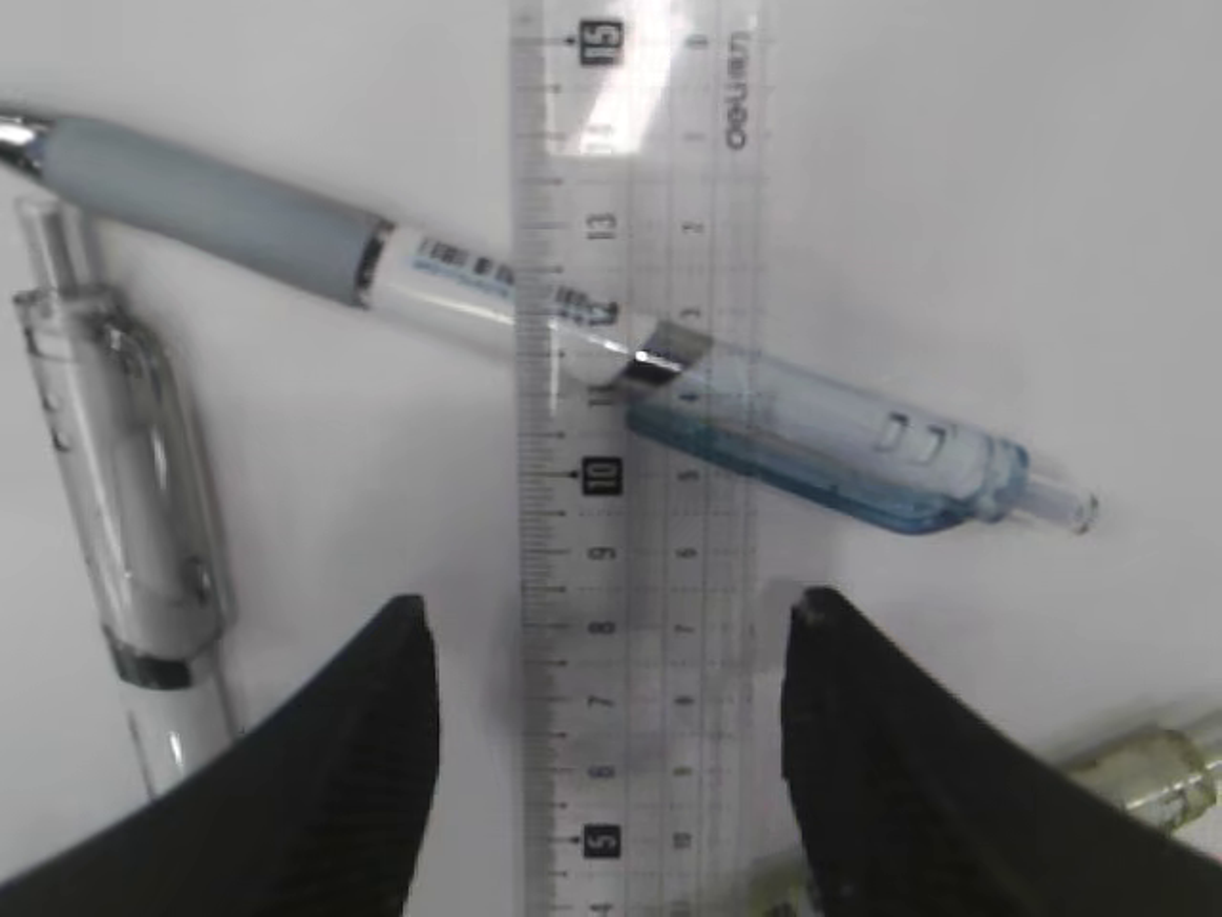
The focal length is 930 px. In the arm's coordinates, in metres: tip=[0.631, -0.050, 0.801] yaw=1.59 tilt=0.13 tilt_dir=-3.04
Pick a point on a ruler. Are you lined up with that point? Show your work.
Ruler: at (638, 94)
Where the gripper would land: (605, 607)
Offset right in the picture ≈ 0.004 m
Offset up in the picture ≈ 0.064 m
Picture right, in the arm's axes = (cos(yaw), sin(yaw)) = (cos(1.59), sin(1.59)) = (-0.019, 1.000)
Picture up, in the arm's axes = (-sin(yaw), cos(yaw)) = (-1.000, -0.019)
Move = offset right × picture right + offset up × picture up = 0.004 × (-0.019, 1.000) + 0.064 × (-1.000, -0.019) = (-0.064, 0.003) m
New position = tip + move = (0.631, -0.050) + (-0.064, 0.003) = (0.567, -0.047) m
Distance to move = √((-0.064)² + 0.003²) = 0.064 m
Lined up (within 0.02 m)? 0.064 ≥ 0.02, so no
